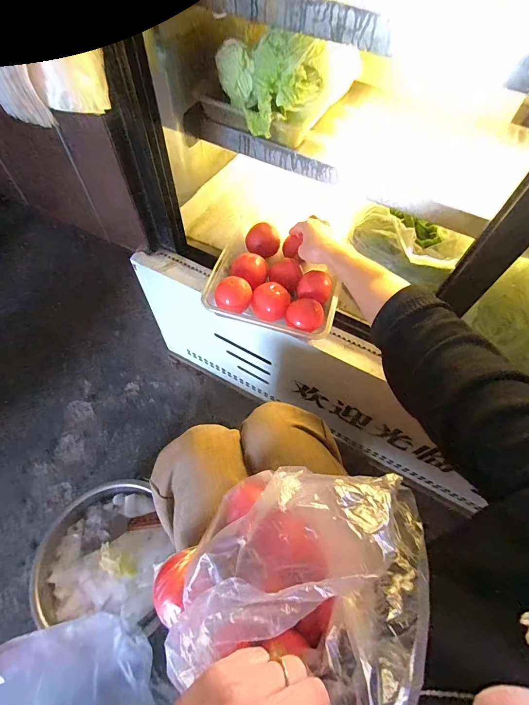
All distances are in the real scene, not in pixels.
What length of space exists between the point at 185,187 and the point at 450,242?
576 mm

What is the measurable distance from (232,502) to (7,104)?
531 mm

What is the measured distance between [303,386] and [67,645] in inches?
23.98

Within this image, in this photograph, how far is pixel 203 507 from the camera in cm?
42.1

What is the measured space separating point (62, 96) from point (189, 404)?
754mm

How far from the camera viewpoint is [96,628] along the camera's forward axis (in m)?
0.574

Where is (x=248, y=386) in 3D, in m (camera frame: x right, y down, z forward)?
(-0.046, 0.095, 0.915)

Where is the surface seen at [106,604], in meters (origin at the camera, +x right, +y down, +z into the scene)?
(-0.318, 0.506, 0.656)

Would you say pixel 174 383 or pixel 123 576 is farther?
pixel 174 383

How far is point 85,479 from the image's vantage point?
2.850 feet

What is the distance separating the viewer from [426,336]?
0.356 metres

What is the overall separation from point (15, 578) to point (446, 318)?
103.1cm

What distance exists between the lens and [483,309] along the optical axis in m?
0.567

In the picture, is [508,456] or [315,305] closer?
[508,456]

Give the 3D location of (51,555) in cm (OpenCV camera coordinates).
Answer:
(-45.8, 43.6, 70.2)

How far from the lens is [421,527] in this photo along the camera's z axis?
0.984 feet

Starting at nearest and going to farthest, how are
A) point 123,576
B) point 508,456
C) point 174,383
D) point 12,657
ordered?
point 508,456, point 12,657, point 123,576, point 174,383

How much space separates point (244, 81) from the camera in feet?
1.880

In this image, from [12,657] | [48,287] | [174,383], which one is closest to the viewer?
[12,657]

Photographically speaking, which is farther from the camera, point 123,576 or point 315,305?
point 123,576

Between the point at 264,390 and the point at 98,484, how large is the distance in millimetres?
497

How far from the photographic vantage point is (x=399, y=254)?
59.6cm

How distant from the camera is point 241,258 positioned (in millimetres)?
620
